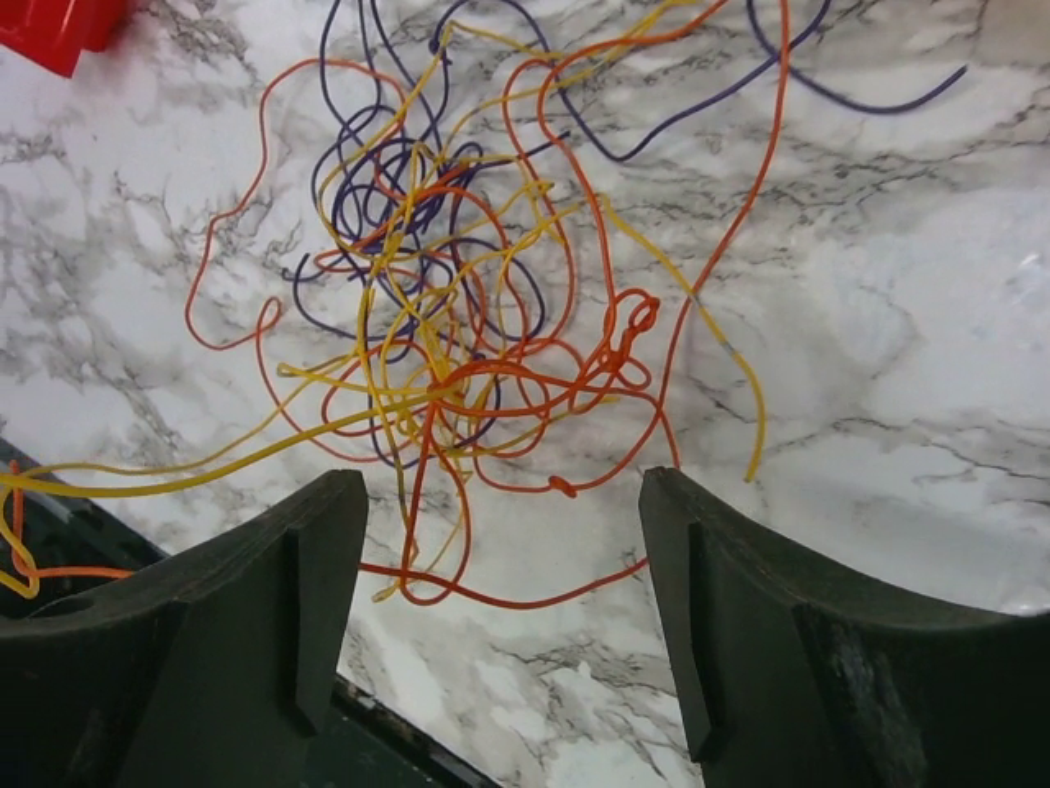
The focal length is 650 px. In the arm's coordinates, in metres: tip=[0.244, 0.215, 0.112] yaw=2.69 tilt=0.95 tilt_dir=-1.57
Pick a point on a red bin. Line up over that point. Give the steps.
Red bin: pixel (50, 32)
Where the gripper would land: (653, 439)
Offset right in the image: about -0.326 m
Offset up in the image: about 0.211 m
Image right, in the arm's axes = (cos(yaw), sin(yaw)) = (cos(2.69), sin(2.69)) = (-0.900, 0.436)
Image up, in the arm's axes = (-sin(yaw), cos(yaw)) = (-0.436, -0.900)
Move = offset right * image right + offset up * image up = -0.326 * (-0.900, 0.436) + 0.211 * (-0.436, -0.900) = (0.201, -0.332) m
New position = tip + move = (0.244, 0.215) + (0.201, -0.332) = (0.445, -0.117) m
Length of the move = sqrt(0.201^2 + (-0.332)^2) = 0.388 m
Lined up already (within 0.02 m)? 0.388 >= 0.02, so no
